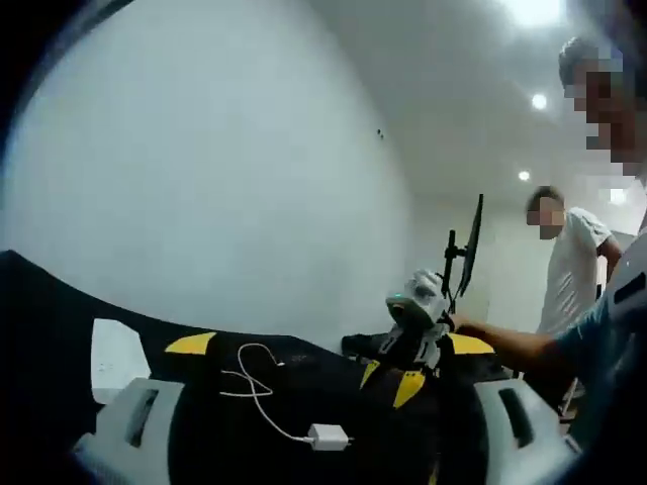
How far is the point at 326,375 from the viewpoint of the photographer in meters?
0.53

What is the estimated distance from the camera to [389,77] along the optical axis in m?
1.24

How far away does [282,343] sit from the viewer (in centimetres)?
76.6

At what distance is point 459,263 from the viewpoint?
2256mm

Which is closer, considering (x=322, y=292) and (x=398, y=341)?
(x=398, y=341)

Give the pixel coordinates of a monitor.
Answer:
[470,243]

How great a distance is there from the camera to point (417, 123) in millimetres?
1585

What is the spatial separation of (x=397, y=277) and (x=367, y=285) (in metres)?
0.80

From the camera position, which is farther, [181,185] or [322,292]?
[322,292]

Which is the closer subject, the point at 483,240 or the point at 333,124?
the point at 333,124

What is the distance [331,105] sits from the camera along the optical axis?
102.4 centimetres

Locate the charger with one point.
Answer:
[329, 438]

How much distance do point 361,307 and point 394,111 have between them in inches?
65.40

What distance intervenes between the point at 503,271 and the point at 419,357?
8.586ft

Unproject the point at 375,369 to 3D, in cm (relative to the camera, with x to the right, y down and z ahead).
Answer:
(7.5, 19.9, 28.7)

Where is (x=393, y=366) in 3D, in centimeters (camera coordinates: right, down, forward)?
(10.6, 19.9, 29.0)

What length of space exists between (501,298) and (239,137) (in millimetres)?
2889

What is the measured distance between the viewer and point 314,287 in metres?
1.05

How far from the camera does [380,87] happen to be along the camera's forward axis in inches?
53.26
